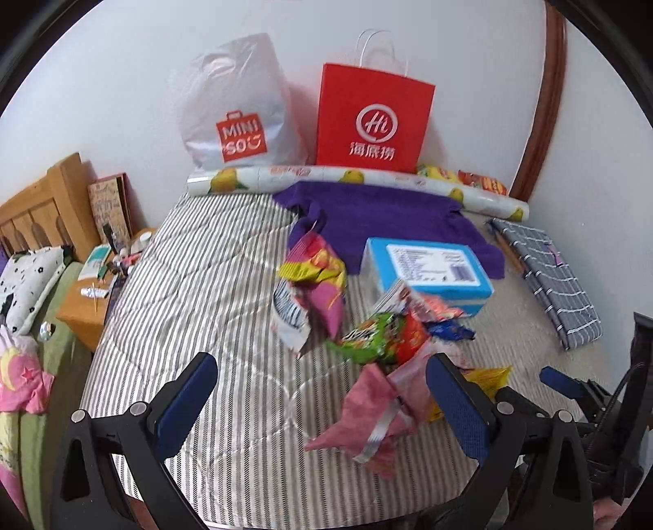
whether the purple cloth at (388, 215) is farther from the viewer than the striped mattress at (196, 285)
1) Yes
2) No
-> 1
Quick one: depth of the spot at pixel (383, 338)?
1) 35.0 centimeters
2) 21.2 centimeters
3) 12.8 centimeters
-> 2
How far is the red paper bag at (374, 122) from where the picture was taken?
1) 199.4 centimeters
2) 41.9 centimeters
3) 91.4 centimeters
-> 2
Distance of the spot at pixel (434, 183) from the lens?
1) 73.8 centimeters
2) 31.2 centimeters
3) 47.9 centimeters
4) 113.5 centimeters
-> 3
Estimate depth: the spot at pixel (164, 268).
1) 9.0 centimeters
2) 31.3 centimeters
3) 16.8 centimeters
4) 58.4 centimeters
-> 2
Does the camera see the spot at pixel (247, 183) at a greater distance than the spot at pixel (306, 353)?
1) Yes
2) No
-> 1
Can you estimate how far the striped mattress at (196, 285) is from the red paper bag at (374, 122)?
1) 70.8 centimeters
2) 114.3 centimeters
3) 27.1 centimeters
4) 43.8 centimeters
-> 4
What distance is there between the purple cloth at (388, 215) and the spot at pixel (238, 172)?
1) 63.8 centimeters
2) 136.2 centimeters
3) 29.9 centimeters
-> 3
